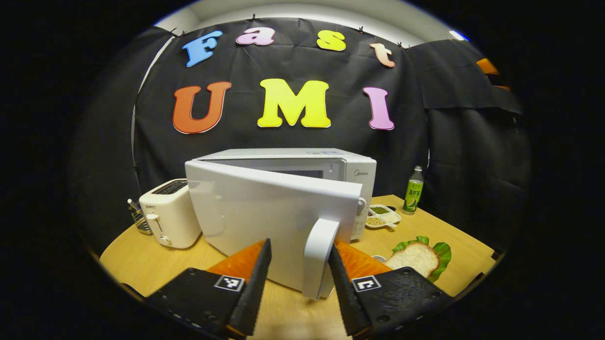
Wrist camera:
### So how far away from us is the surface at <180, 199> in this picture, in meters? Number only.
0.278

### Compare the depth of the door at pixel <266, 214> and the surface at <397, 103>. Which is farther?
surface at <397, 103>

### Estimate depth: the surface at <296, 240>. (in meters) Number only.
0.151

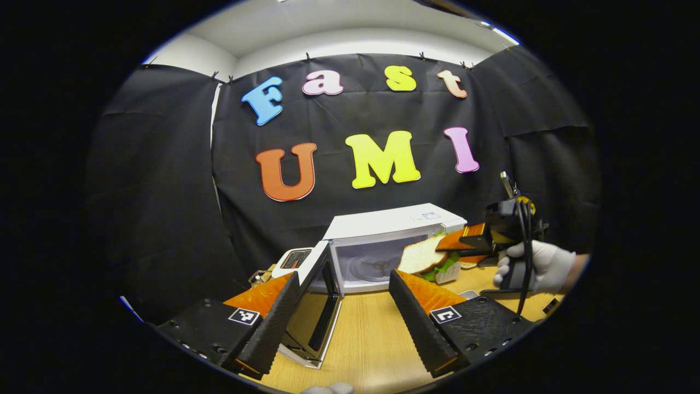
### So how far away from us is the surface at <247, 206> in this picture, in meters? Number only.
0.754

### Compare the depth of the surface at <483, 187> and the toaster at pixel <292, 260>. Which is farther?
surface at <483, 187>

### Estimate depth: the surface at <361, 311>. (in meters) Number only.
0.396

